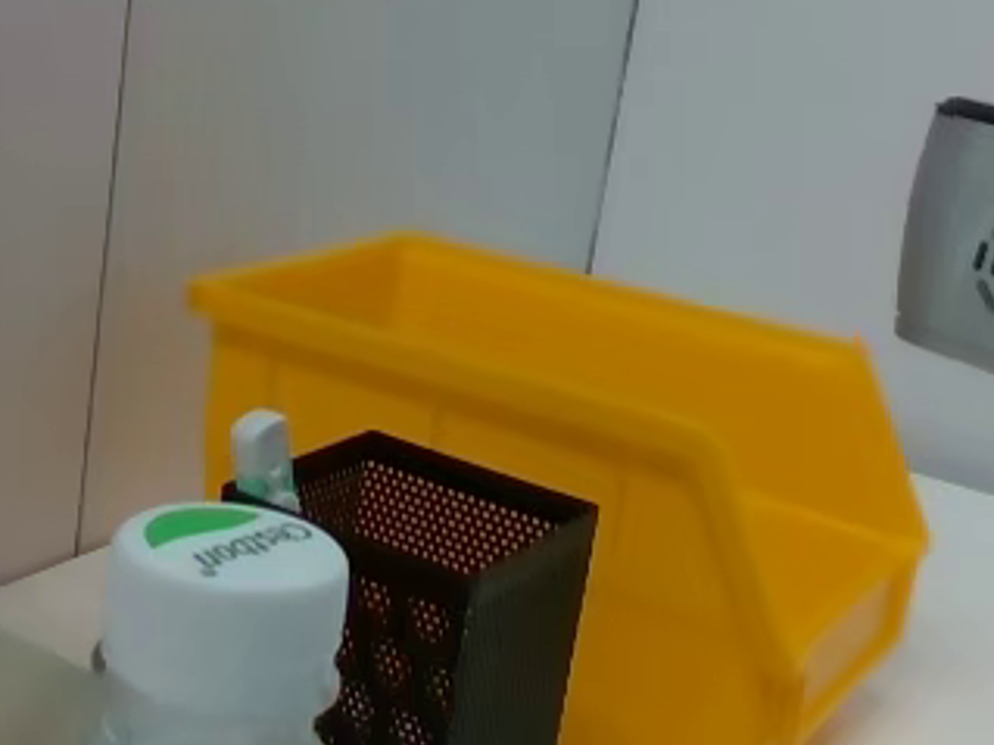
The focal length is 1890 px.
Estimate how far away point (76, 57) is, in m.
0.622
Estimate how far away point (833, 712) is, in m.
0.650
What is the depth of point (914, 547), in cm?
63.6
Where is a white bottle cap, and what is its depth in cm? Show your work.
Location: (225, 596)
Opposite edges: (110, 598), (343, 619)
Apparent size = sqrt((343 - 110)**2 + (619 - 598)**2) = 234 px
Actual size ~ 3.0 cm
Distance = focal length * actual size / apparent size = 1890 * 3.0 / 234 = 24.2 cm
